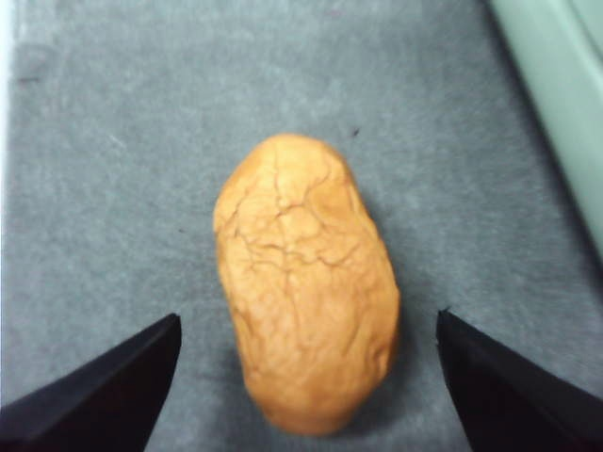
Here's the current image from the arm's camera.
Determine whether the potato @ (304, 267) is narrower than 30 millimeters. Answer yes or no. No.
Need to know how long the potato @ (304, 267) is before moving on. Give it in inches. 3.3
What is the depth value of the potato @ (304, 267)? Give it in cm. 11.5
